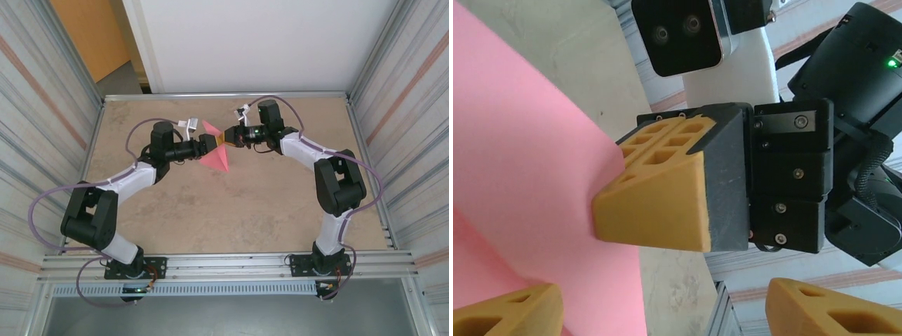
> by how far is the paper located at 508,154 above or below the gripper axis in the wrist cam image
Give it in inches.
1.7 up
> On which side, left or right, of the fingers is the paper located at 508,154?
left
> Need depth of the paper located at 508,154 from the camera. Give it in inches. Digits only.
3.2
